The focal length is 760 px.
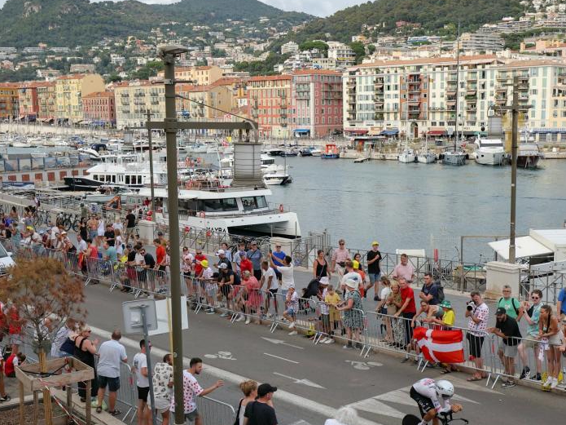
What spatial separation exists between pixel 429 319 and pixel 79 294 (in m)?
6.13

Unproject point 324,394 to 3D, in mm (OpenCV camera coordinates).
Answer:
(671, 2932, 12214)

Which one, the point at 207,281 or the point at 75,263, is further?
the point at 75,263

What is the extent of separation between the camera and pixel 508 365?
12507mm

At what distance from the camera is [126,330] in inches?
349

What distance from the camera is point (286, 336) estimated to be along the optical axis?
16134mm

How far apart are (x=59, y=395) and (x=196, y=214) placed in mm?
28887

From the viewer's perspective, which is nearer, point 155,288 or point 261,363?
point 261,363

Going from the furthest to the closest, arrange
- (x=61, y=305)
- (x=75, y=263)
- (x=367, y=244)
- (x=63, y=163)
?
(x=63, y=163), (x=367, y=244), (x=75, y=263), (x=61, y=305)

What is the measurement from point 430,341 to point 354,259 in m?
6.45

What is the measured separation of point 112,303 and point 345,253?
6236mm

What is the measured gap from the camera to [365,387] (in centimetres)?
1256

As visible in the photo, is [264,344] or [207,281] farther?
[207,281]

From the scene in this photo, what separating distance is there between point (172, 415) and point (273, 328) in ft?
21.1

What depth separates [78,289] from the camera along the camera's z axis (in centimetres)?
1052

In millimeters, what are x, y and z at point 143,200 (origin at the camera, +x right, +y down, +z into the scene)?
(-8680, -759, 47483)

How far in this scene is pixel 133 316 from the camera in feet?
28.9

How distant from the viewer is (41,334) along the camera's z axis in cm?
1065

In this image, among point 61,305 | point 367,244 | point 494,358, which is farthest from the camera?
point 367,244

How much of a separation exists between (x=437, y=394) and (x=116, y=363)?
4.72 meters

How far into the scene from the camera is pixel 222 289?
18.3 m

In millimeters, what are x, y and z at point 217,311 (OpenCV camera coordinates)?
(-1621, 2424, 18667)

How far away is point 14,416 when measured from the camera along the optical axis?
11413 millimetres
